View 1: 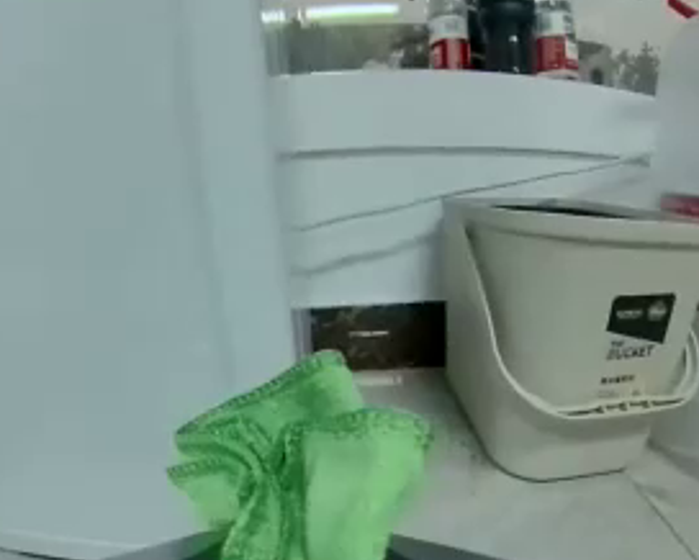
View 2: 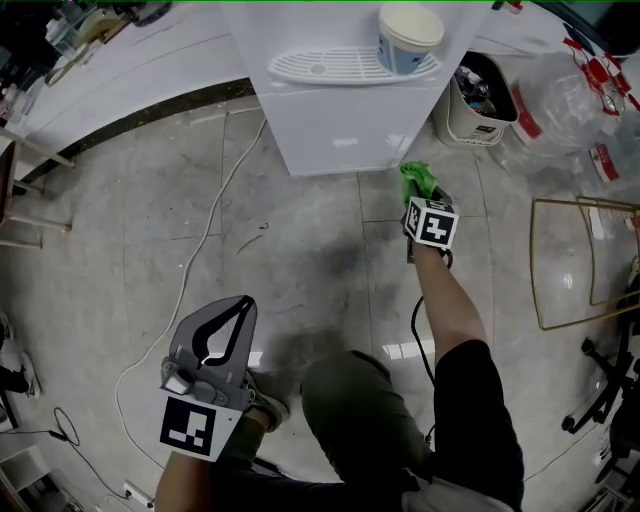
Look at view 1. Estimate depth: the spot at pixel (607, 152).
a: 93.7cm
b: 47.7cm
b
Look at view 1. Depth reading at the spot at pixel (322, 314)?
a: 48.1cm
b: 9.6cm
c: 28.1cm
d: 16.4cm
a
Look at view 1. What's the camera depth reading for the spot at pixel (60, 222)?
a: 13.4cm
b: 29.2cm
a
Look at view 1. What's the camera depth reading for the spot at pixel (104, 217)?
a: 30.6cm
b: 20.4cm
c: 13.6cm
c
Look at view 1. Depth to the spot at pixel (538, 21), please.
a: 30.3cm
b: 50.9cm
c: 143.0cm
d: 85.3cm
b
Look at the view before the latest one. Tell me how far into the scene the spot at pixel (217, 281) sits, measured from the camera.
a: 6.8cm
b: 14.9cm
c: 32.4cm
b
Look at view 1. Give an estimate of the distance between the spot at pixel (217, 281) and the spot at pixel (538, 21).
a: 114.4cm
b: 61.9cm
b
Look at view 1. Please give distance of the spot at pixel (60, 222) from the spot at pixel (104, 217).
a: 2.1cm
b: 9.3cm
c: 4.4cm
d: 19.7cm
a
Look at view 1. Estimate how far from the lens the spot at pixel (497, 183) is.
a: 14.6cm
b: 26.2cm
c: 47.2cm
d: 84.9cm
c
